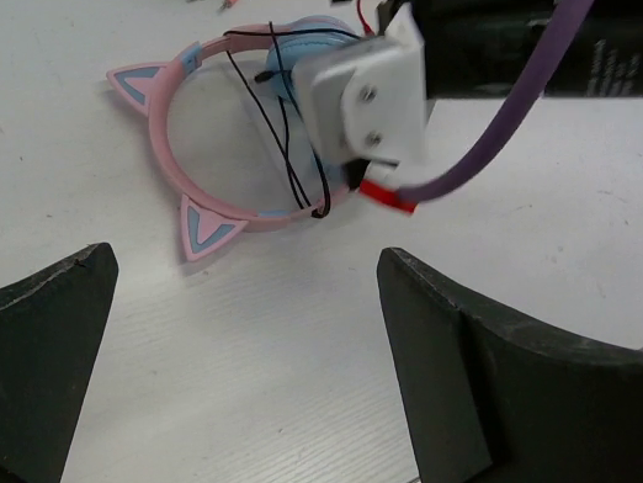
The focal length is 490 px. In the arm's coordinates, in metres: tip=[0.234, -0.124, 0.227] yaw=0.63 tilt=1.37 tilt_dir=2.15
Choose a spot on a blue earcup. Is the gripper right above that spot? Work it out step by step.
Blue earcup: pixel (302, 43)
Going straight down, the gripper lands at: (174, 363)
Gap right in the image ≈ 0.075 m
Gap up in the image ≈ 0.244 m
Image right, in the arm's axes = (cos(yaw), sin(yaw)) = (cos(0.63), sin(0.63)) = (0.808, 0.589)
Image up, in the arm's axes = (-sin(yaw), cos(yaw)) = (-0.589, 0.808)
Move = gap right · image right + gap up · image up = 0.075 · (0.808, 0.589) + 0.244 · (-0.589, 0.808) = (-0.083, 0.241) m
Target = tip + move = (0.234, -0.124) + (-0.083, 0.241) = (0.151, 0.117) m
Distance to move = √((-0.083)² + 0.241²) = 0.255 m
Lined up (within 0.02 m)? 0.255 ≥ 0.02, so no
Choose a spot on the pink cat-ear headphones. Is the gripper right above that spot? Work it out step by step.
Pink cat-ear headphones: pixel (163, 138)
Going straight down, the gripper lands at: (174, 363)
Gap right in the image ≈ -0.025 m
Gap up in the image ≈ 0.166 m
Image right, in the arm's axes = (cos(yaw), sin(yaw)) = (cos(0.63), sin(0.63)) = (0.808, 0.589)
Image up, in the arm's axes = (-sin(yaw), cos(yaw)) = (-0.589, 0.808)
Move = gap right · image right + gap up · image up = -0.025 · (0.808, 0.589) + 0.166 · (-0.589, 0.808) = (-0.118, 0.119) m
Target = tip + move = (0.234, -0.124) + (-0.118, 0.119) = (0.116, -0.005) m
Distance to move = √((-0.118)² + 0.119²) = 0.168 m
Lined up (within 0.02 m)? 0.168 ≥ 0.02, so no
